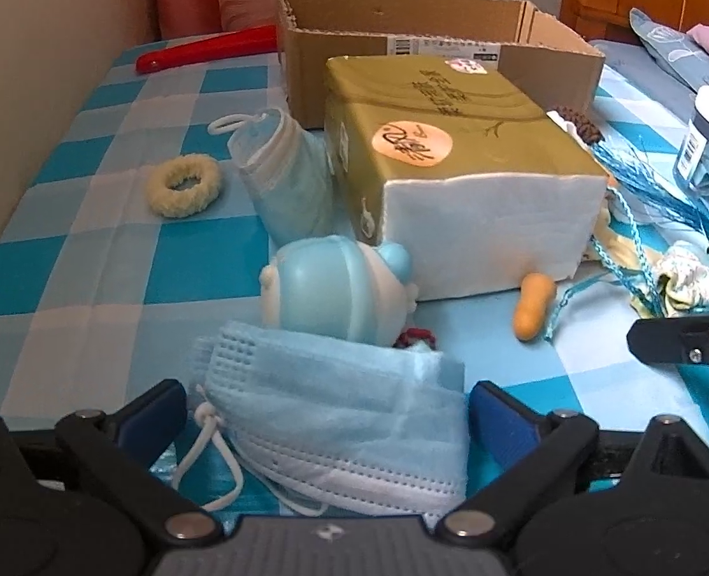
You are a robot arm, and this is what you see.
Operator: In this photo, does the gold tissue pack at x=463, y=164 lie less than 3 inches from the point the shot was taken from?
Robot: No
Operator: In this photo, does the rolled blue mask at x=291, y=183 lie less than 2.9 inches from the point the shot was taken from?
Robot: No
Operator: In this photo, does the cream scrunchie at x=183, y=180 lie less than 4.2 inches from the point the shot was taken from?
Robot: No
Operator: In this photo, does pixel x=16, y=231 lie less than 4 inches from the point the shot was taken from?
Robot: No
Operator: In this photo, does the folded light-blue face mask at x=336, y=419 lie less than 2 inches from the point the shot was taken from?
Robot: No
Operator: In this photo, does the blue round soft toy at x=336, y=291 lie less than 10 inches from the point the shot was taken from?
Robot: Yes
